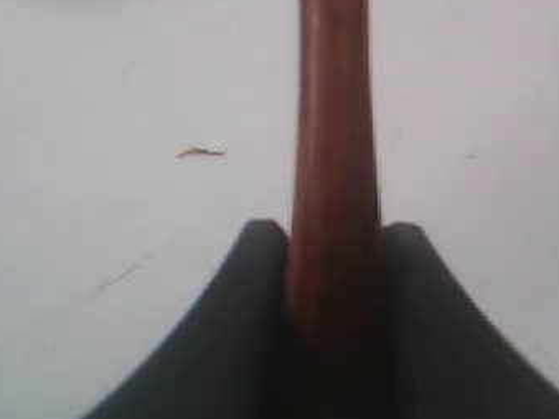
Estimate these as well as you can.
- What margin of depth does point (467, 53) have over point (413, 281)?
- by 151 mm
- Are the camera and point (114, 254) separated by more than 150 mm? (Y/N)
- Y
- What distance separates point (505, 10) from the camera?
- Somewhere near 247 mm.
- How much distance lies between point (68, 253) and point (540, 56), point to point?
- I get 163 mm.
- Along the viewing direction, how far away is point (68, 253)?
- Point (68, 253) sits about 267 mm away.
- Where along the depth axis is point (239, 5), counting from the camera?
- Looks like 241 mm.
